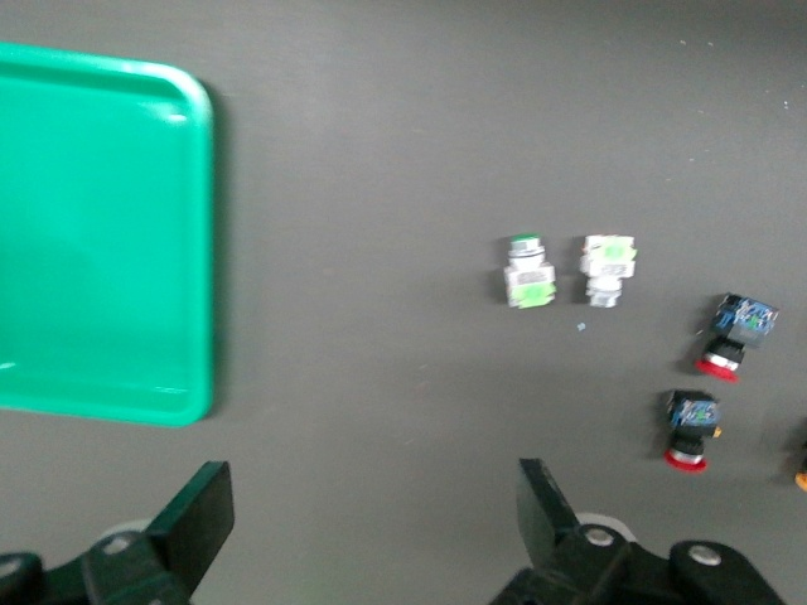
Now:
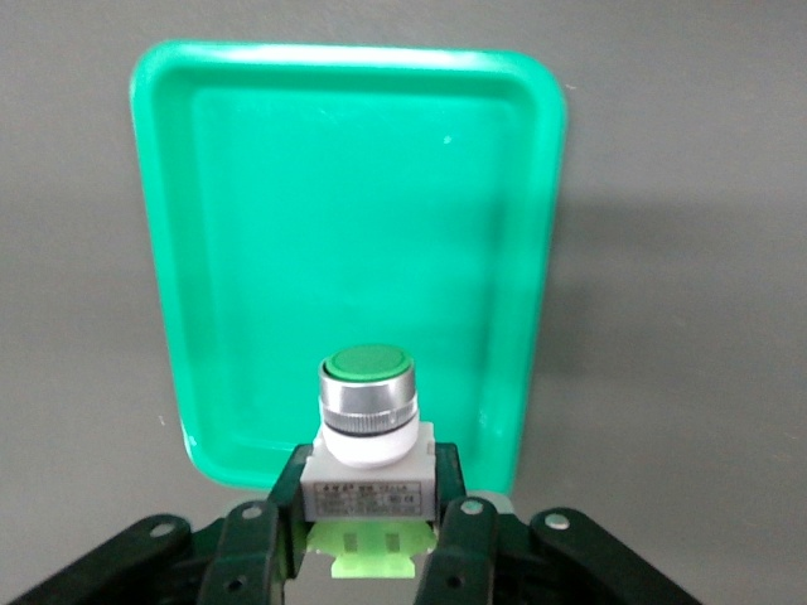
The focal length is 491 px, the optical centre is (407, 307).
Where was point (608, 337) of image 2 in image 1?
[274, 281]
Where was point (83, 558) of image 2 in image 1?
on the gripper
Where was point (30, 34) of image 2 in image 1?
out of view
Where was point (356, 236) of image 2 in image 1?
[79, 194]
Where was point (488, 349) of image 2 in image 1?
[186, 289]
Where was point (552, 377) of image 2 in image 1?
[238, 313]
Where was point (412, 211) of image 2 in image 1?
[120, 177]
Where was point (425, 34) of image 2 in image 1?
[119, 49]
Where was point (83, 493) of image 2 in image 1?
out of view
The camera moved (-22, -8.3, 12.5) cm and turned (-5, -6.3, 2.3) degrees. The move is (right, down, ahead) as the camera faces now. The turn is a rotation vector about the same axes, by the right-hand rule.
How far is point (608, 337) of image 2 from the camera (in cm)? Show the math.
Match in image 1: (274, 281)
Lens distortion: small
With the camera's turn undone = (274, 281) rotated by (5, 6.3, -2.3) degrees = (328, 243)
Shift in x = 328 − 608 = -280 px
Pixels from centre = 328 − 407 = -79 px
Depth = (focal length × move right − pixels from centre × move ahead) ÷ shift = (491 × (-22) − (-79) × 12.5) ÷ (-280) = (-10802 − (-987.5)) ÷ (-280) = -9814.5 ÷ (-280) = 35.1 cm
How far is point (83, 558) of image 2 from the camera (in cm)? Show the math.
Match in image 1: it moves with the camera, so can't triangulate
Estimated depth ≈ 9.9 cm
